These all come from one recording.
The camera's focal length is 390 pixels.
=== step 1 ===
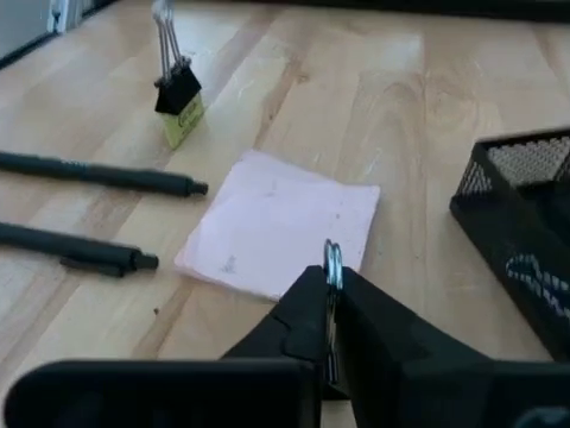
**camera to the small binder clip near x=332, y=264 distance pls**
Looks like 0.105 m.

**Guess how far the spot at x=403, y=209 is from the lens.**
Somewhere near 0.186 m.

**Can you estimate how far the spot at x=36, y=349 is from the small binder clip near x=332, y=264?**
~0.117 m

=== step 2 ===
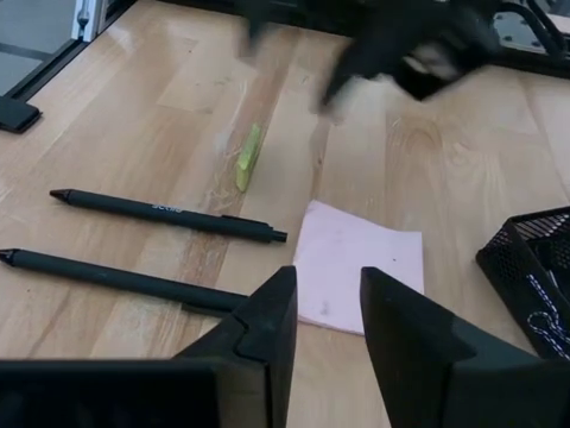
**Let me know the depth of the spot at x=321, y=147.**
Around 0.293 m.

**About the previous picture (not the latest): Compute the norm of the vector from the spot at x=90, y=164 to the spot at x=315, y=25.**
Roughly 0.249 m.

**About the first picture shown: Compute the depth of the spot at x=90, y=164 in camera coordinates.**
0.207 m or so.

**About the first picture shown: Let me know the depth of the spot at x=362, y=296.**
0.083 m, roughly.

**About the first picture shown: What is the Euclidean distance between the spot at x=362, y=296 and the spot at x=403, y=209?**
Around 0.113 m.

